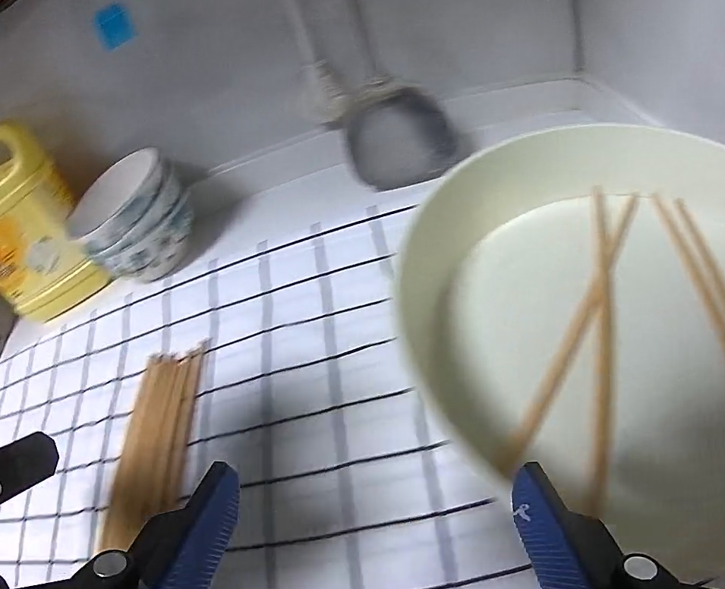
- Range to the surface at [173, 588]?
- 2.6 inches
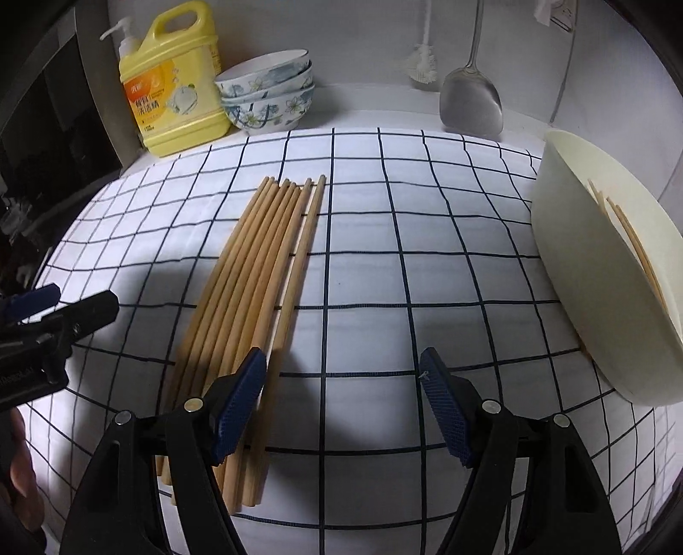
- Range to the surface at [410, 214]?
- 7.4 inches
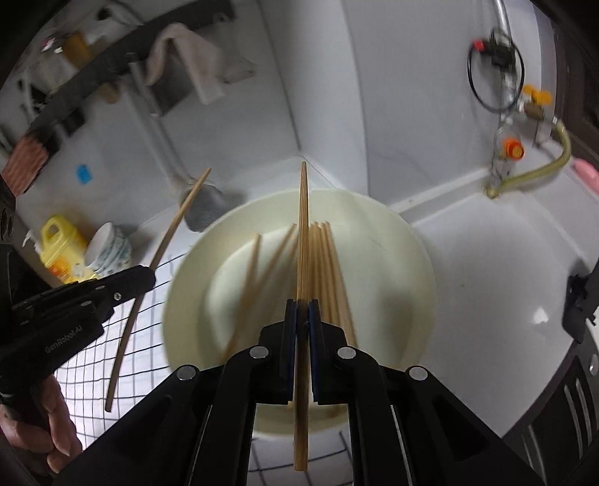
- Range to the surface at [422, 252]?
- 7.9 inches
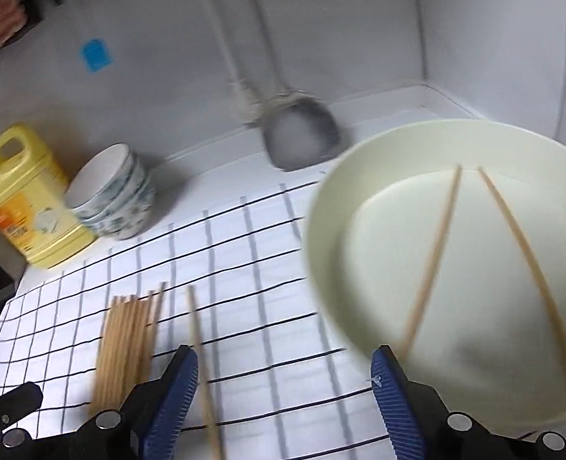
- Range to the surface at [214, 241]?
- 14.7 inches
